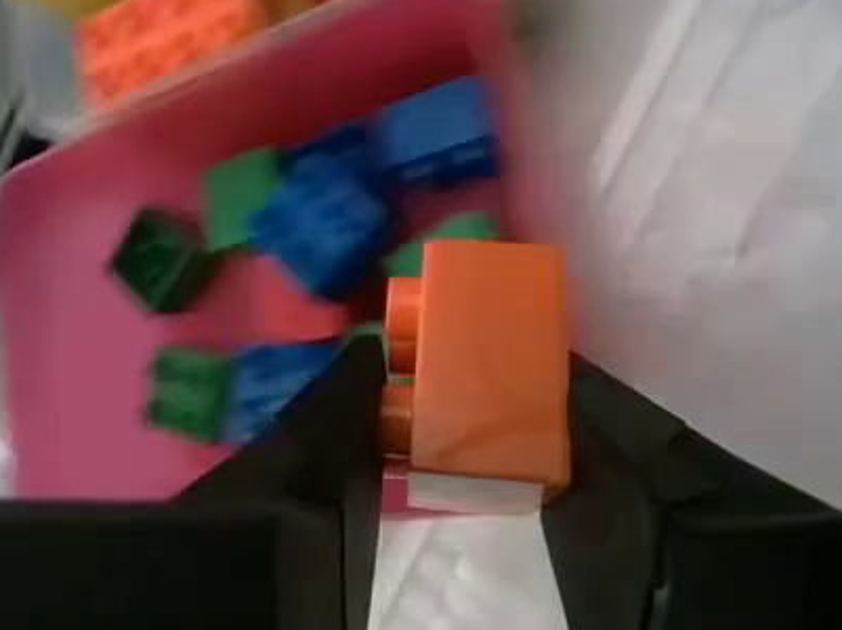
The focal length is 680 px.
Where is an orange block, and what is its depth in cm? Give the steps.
Pixel: (486, 358)
Edge pixels: (475, 240), (475, 513)
Size in the image = 513 - 240 = 273 px
Actual size ≈ 3.7 cm
Distance from the camera = focal length × actual size / size in the image = 680 × 3.7 / 273 = 9.2 cm
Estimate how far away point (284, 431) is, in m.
0.074
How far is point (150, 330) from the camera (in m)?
0.272
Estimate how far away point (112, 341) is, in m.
0.261
